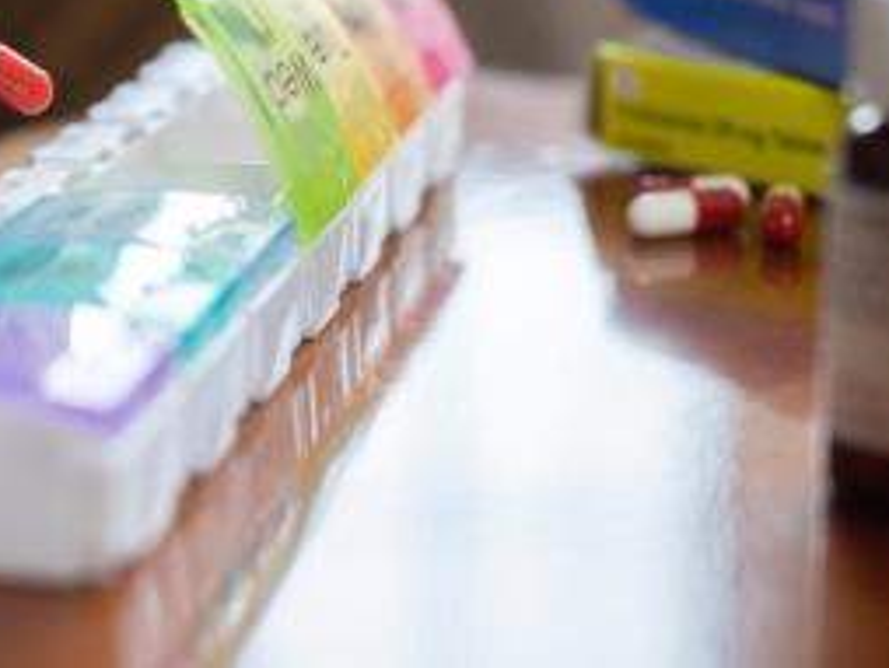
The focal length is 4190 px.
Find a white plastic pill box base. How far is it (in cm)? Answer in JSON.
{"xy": [19, 452], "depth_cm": 59.1}
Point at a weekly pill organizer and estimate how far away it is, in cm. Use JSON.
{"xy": [110, 278], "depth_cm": 64.8}
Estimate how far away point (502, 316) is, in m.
0.734
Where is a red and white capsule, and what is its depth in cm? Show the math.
Location: (684, 211)
Endpoints: (628, 218), (743, 208)
Span in pixels = √((743 - 628)² + (218 - 208)²) = 115 px
Physical span ≈ 2.2 cm
Depth = focal length · physical span / span in pixels = 4190 · 2.2 / 115 = 80.2 cm
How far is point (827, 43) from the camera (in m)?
0.772
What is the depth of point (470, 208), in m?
0.804
